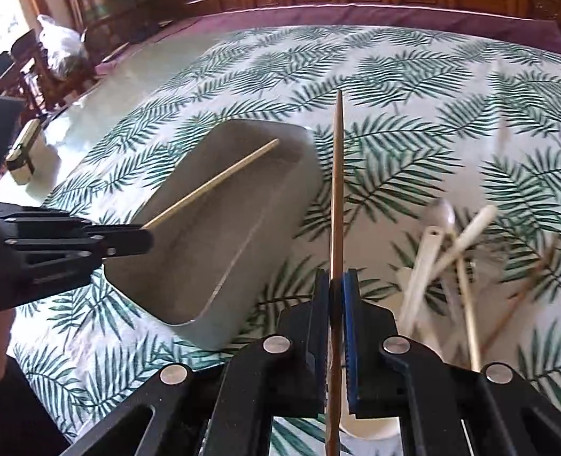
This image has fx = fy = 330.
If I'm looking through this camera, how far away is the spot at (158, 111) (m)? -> 0.532 m.
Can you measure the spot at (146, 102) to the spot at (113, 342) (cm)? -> 47.0 cm.
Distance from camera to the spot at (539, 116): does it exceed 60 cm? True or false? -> False.
